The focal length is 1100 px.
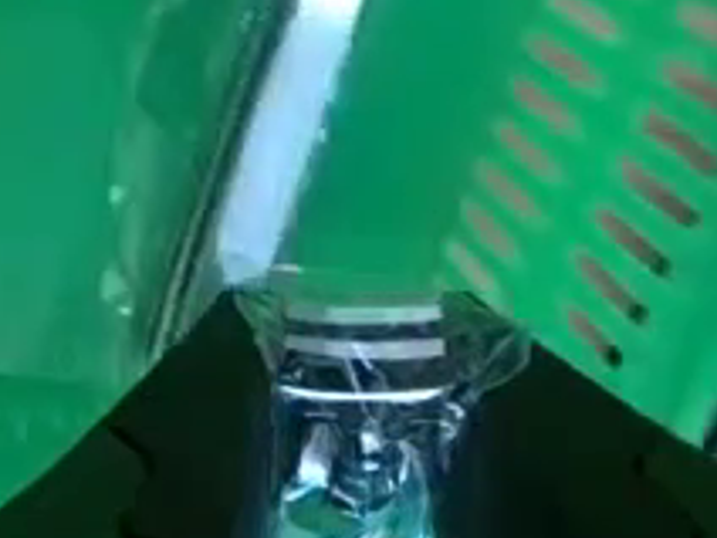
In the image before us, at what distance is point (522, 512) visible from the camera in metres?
0.077

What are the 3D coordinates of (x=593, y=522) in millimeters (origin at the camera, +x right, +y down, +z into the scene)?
(13, 14, 67)

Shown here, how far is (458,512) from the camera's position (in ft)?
0.296

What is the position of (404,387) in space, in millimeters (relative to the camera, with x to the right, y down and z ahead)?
(3, 9, 91)

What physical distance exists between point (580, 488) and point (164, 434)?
0.087ft

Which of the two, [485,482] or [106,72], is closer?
[485,482]

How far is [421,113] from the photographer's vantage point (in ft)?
0.525

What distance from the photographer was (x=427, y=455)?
0.093 meters

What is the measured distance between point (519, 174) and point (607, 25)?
2.6cm

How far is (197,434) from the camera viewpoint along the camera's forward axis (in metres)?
0.074

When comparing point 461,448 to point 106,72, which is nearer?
point 461,448

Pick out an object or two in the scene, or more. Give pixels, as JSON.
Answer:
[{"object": "clear-wrapped stick", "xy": [295, 160]}]

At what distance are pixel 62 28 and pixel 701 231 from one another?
0.081 meters

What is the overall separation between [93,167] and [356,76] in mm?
39

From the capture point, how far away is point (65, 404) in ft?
0.546

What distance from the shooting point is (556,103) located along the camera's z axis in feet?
0.501

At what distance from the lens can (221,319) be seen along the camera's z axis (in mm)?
96

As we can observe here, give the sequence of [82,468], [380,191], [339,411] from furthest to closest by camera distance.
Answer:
[380,191]
[339,411]
[82,468]
